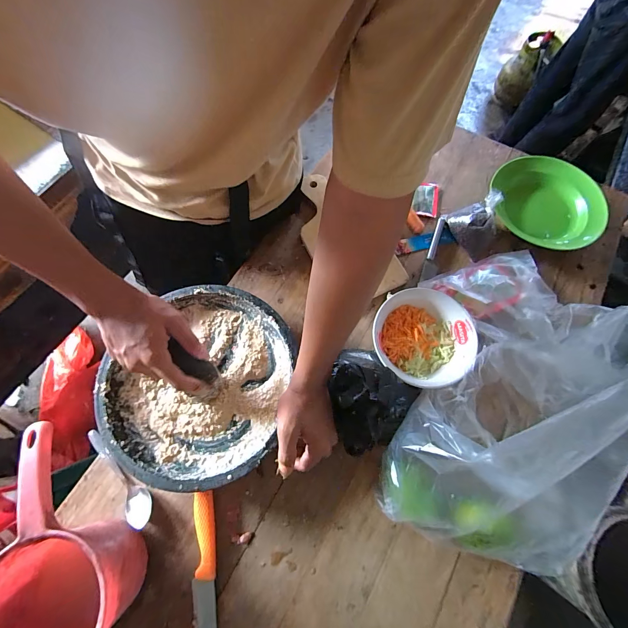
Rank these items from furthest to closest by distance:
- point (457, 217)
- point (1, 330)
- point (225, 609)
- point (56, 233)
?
1. point (1, 330)
2. point (457, 217)
3. point (225, 609)
4. point (56, 233)

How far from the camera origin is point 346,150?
24.4 centimetres

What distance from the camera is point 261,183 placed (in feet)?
1.448

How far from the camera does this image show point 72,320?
43.01 inches

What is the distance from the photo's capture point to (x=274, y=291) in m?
0.566

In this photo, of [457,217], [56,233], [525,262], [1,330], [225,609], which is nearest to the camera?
[56,233]

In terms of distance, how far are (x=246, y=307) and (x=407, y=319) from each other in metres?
0.262

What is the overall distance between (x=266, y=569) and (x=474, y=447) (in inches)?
12.67

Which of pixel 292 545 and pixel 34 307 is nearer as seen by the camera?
pixel 292 545

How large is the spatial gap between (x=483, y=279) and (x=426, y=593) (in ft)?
1.522

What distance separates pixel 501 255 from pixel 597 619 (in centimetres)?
92.0

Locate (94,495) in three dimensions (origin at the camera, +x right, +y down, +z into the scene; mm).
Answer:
(-318, 264, 454)

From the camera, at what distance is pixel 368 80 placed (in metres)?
0.207

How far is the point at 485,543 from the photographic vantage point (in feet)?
1.304

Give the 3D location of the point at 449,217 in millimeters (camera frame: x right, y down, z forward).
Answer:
(263, -186, 605)

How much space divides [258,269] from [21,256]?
0.326 m

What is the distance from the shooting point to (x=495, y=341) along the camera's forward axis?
45.2 centimetres

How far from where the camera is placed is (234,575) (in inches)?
16.53

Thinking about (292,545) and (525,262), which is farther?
(525,262)

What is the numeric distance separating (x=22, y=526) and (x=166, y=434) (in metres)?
0.161

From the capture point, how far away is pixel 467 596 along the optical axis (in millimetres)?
412

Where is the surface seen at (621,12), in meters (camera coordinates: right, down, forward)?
(0.880, -0.861, 0.893)

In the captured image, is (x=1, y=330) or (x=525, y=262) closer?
(x=525, y=262)
